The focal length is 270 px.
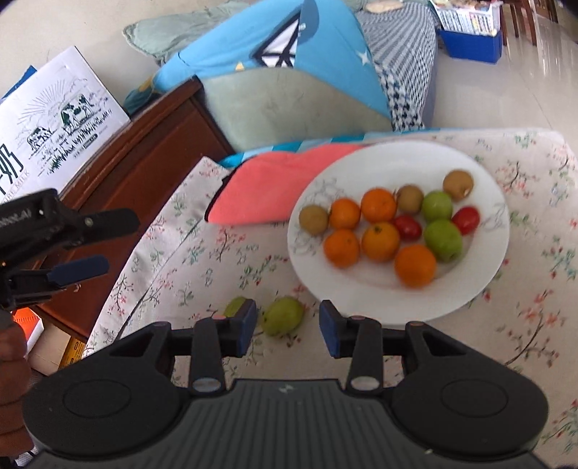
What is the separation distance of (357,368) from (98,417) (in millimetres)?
64

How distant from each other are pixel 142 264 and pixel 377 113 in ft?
1.354

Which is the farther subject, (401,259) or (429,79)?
(429,79)

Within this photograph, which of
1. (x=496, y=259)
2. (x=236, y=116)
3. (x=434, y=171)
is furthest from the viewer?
(x=236, y=116)

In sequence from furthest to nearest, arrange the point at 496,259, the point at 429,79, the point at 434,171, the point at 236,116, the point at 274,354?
1. the point at 429,79
2. the point at 236,116
3. the point at 434,171
4. the point at 274,354
5. the point at 496,259

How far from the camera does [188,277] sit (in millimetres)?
317

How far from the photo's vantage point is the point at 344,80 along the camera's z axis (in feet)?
1.018

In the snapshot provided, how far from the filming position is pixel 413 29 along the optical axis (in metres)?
0.661

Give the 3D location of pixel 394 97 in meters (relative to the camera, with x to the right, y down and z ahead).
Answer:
(0.186, -0.248, 0.382)

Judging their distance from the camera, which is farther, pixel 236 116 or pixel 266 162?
pixel 236 116

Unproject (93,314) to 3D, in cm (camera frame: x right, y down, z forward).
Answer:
(-29.5, 11.1, 32.8)

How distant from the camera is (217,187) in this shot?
44.0cm

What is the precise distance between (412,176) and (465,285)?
13.3 centimetres

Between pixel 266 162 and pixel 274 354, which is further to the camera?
pixel 266 162

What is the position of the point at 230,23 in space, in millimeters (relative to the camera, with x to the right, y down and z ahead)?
(-83, -334, 303)

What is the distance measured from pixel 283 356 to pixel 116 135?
0.423 metres

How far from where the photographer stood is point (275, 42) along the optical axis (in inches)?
11.75

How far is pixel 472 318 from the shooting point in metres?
0.152

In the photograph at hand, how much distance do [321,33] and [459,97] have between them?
0.970 metres

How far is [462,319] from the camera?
15.5cm

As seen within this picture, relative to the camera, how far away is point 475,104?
2.543ft

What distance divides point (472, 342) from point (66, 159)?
0.535 meters

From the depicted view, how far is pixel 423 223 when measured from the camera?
203 millimetres
